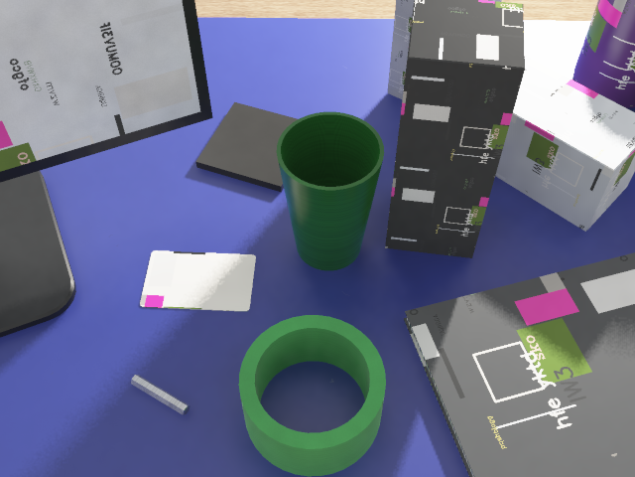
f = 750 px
Query: Estimate depth: the card seen at (198, 281).
Options: 10 inches | 37 inches | 15 inches | 24 inches
Result: 24 inches
Query: Which of these is closer to the viewer: the cup seen at (329, 163) or the box seen at (453, 121)?
Options: the box | the cup
Result: the box
Query: Can you tell if the spot at pixel (606, 238) is more than 40 inches away from the camera?
Options: Yes | No
Result: No
Query: How far would I have to move to get from the cup seen at (329, 163) to the box seen at (453, 121) in a straight line?
Options: 5 inches | 3 inches
Result: 5 inches
Query: Could you estimate how far the spot at pixel (175, 29) is from the camera?
Options: 21 inches | 5 inches | 2 inches | 10 inches
Result: 21 inches
